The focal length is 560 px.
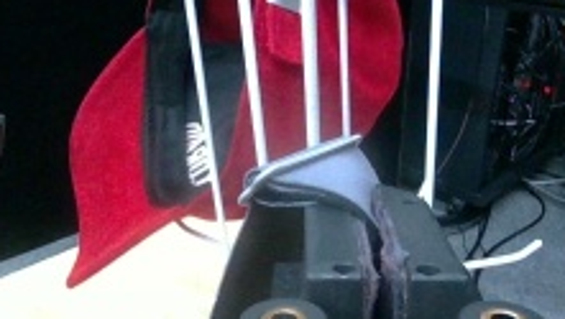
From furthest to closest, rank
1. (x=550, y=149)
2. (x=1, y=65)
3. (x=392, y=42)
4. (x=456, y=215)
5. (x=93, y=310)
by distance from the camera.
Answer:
(x=550, y=149)
(x=456, y=215)
(x=1, y=65)
(x=93, y=310)
(x=392, y=42)

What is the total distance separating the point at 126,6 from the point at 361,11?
125.5cm

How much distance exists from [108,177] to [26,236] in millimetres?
1200

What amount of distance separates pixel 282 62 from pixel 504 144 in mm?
1649

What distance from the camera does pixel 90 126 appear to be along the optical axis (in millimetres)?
395

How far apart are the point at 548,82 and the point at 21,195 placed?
1.64 metres

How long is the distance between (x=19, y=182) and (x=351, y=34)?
1301mm

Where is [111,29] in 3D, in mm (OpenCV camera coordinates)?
(-415, -315, 1405)

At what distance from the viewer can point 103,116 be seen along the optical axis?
39.6cm

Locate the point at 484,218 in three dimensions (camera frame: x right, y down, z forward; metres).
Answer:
(0.652, 0.190, 1.755)

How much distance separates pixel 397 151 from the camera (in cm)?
157.8

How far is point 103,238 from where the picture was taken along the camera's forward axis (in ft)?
1.11

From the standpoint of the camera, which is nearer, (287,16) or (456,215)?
(287,16)

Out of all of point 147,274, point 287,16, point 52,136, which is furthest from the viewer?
point 52,136

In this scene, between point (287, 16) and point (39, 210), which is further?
point (39, 210)

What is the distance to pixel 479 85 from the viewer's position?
156.3cm

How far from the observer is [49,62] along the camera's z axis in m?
1.33

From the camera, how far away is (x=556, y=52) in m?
1.82

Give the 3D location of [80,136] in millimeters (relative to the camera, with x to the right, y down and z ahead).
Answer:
(-139, -15, 394)

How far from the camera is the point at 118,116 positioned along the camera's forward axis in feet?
1.30

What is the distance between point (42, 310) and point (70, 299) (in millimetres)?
28

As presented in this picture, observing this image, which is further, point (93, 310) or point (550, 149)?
point (550, 149)

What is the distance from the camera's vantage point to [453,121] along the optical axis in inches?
65.06
